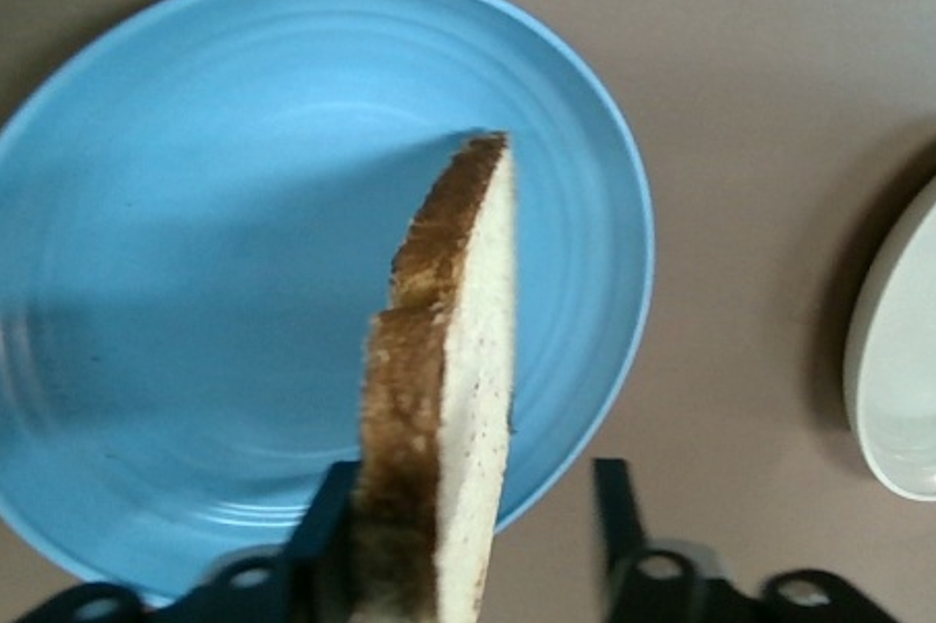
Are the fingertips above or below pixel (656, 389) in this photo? Below.
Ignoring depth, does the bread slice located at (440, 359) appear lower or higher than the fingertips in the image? Higher.
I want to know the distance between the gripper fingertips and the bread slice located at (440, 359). 4.9 cm.
